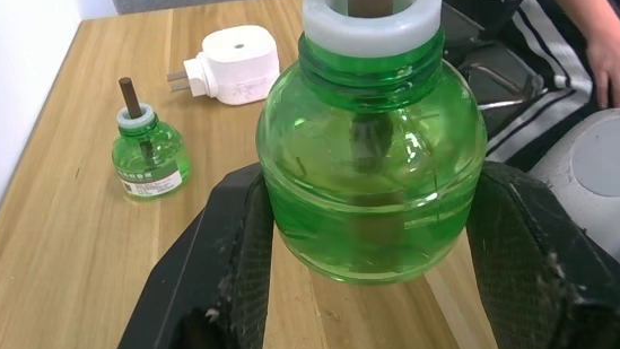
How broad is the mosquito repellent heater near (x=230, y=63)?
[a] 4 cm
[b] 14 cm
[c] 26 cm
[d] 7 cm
d
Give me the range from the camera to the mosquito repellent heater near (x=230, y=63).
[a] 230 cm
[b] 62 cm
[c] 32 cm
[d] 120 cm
c
